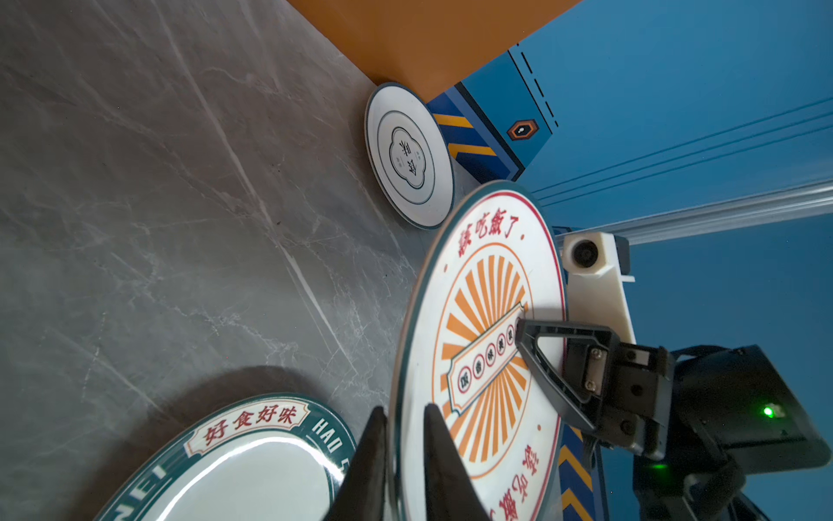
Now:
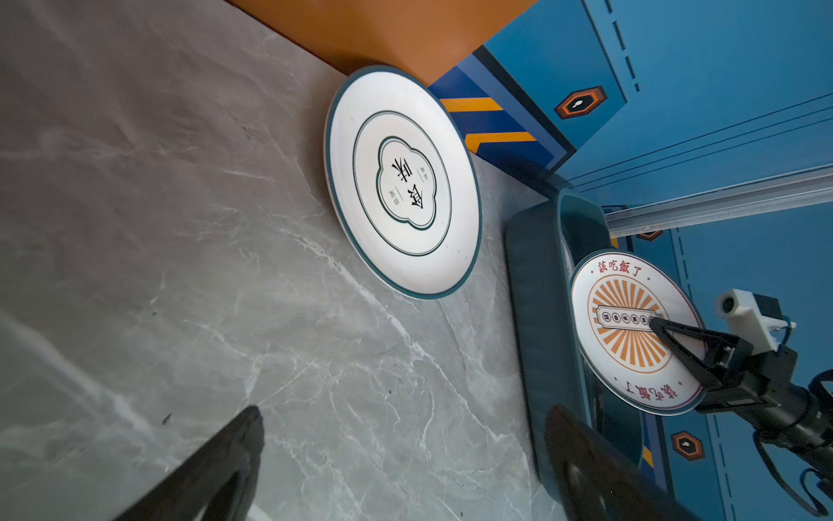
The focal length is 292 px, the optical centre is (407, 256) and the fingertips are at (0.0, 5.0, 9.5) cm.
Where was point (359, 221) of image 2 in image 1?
[378, 164]
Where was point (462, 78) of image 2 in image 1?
[447, 101]
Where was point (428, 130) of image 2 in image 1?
[423, 130]
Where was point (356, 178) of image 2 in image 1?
[378, 142]
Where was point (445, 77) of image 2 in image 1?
[437, 99]
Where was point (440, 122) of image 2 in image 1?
[430, 125]
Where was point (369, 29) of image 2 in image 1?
[390, 57]
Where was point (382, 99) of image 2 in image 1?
[396, 104]
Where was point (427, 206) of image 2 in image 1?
[418, 175]
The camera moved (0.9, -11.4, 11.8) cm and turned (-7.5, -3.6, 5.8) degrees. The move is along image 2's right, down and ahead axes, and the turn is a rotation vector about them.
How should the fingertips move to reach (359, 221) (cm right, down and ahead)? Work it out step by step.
Same point in image 1: (378, 164)
Lens distortion: small, but non-square pixels can throw off triangulation
Estimated depth ≈ 20.4 cm
Right of the camera ≈ -3.4 cm
Down from the camera ≈ -2.3 cm
From the fingertips = (right, down, depth) − fingertips = (-3.4, -2.3, 20.4) − (0.0, 5.0, 9.5) = (-3.4, -7.3, 10.9) cm
Between the fingers? no
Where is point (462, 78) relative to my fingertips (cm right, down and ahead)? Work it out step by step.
Same point in image 1: (447, 101)
Lens distortion: small, but non-square pixels can throw off triangulation
Estimated depth ≈ 26.0 cm
Right of the camera ≈ 4.9 cm
Down from the camera ≈ -14.8 cm
From the fingertips = (right, down, depth) − fingertips = (4.9, -14.8, 26.0) − (0.0, 5.0, 9.5) = (4.9, -19.8, 16.5) cm
Between the fingers? no
